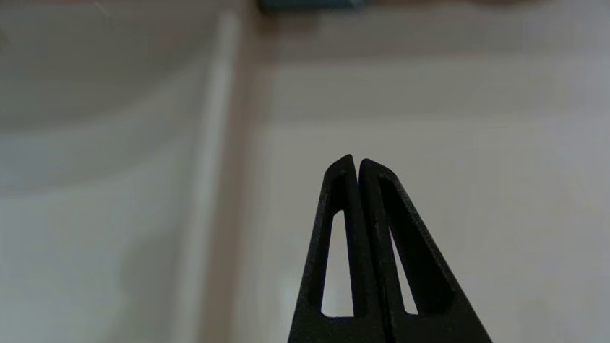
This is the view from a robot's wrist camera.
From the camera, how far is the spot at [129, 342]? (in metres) 0.328 metres
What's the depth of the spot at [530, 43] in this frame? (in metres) 0.441 metres
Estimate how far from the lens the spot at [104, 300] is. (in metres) 0.356 metres
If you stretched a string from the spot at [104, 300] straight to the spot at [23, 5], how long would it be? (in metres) 0.285 metres
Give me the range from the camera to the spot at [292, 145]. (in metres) 0.397 metres
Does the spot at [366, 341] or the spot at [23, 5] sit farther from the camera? the spot at [23, 5]
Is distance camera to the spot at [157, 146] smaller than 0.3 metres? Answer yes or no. no
